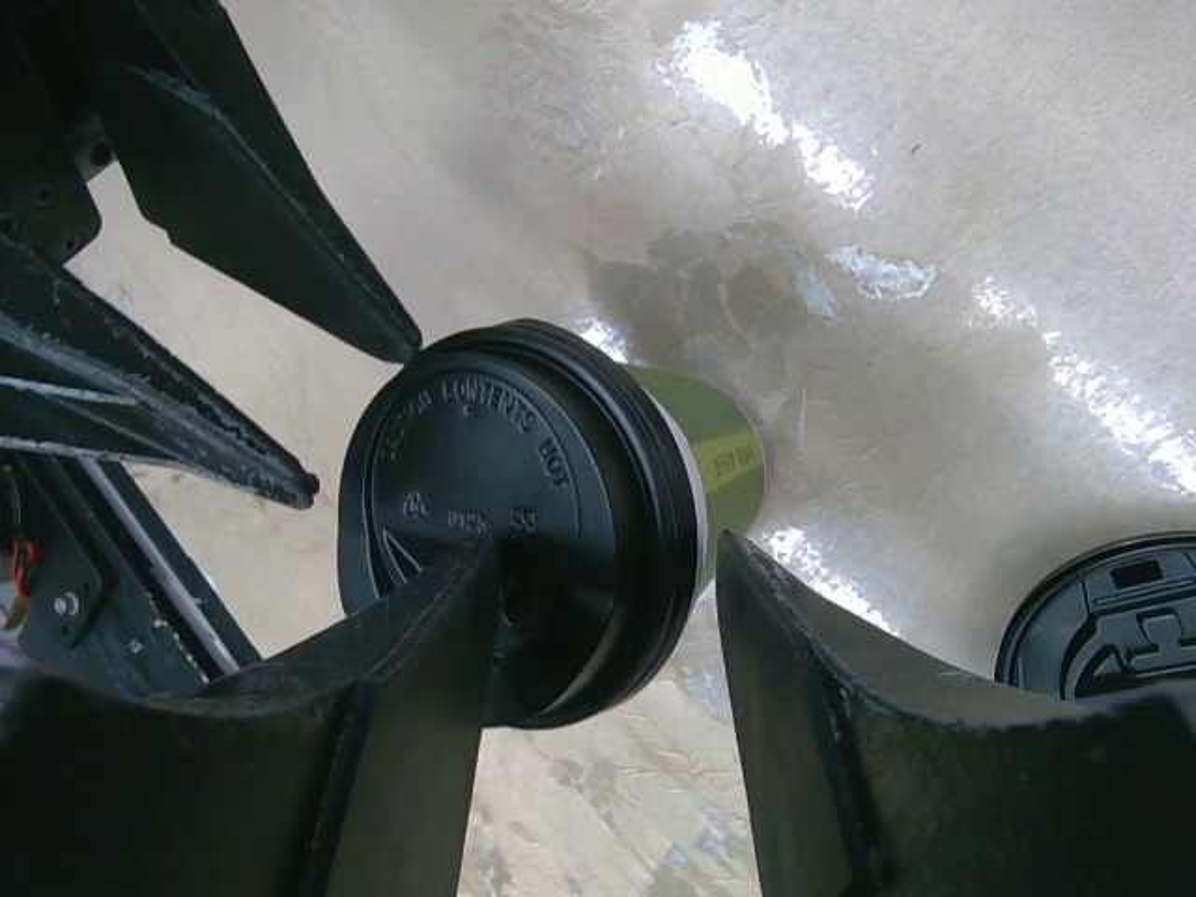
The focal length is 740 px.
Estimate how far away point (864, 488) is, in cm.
23.5
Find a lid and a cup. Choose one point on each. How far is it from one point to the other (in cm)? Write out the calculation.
Lid: pixel (449, 486), depth ≈ 15.4 cm
Cup: pixel (720, 458), depth ≈ 19.6 cm
Difference in the image plane ≈ 6.3 cm
Depth difference = 19.6 - 15.4 = 4.2 cm
Straight-line distance = √(difference in the image plane² + depth difference²) = √(6.3² + 4.2²) = 7.6 cm
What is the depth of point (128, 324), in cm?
12.4
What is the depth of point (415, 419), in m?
0.16
